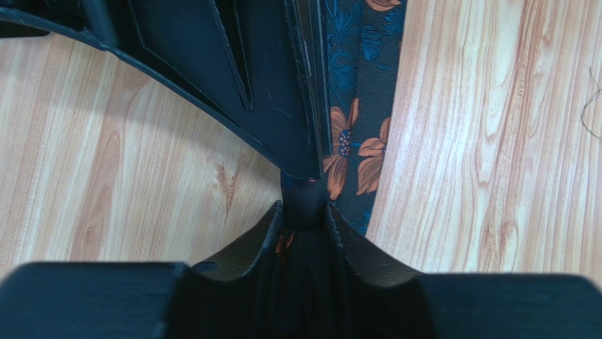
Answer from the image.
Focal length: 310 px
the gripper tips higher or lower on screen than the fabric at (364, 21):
Lower.
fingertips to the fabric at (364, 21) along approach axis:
2.9 in.
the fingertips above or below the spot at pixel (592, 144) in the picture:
Below.
